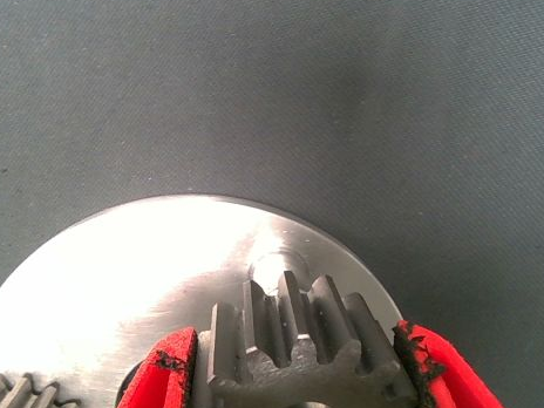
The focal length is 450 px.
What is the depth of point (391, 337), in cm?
13.9
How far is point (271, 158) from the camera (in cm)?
12.7
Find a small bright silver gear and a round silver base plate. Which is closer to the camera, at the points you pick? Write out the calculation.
Small bright silver gear: at (304, 387), depth ≈ 7.6 cm
Round silver base plate: at (140, 272), depth ≈ 12.8 cm
Depths: 7.6 < 12.8
Closer to the camera: small bright silver gear
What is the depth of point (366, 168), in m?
0.129
